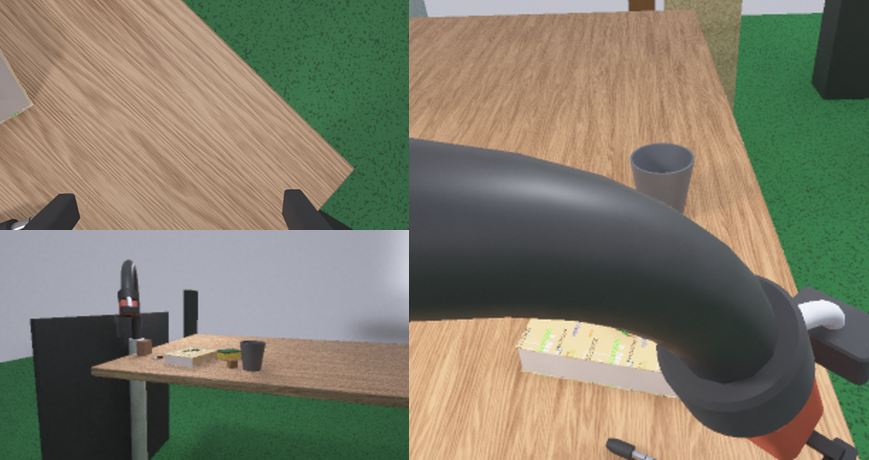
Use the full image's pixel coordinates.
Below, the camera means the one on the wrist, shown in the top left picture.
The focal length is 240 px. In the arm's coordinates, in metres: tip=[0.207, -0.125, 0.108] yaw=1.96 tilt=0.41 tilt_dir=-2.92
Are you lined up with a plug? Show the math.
Plug: at (14, 224)
Where the gripper would land: (184, 166)
Gap right in the image ≈ -0.114 m
Gap up in the image ≈ -0.034 m
Image right, in the arm's axes = (cos(yaw), sin(yaw)) = (cos(1.96), sin(1.96)) = (-0.379, 0.925)
Image up, in the arm's axes = (-sin(yaw), cos(yaw)) = (-0.925, -0.379)
Move = gap right × image right + gap up × image up = -0.114 × (-0.379, 0.925) + (-0.034) × (-0.925, -0.379) = (0.075, -0.093) m
Goal = tip + move = (0.207, -0.125) + (0.075, -0.093) = (0.282, -0.218) m
Length of the move = √(0.075² + (-0.093)²) = 0.119 m
Lined up (within 0.02 m)? 0.119 ≥ 0.02, so no
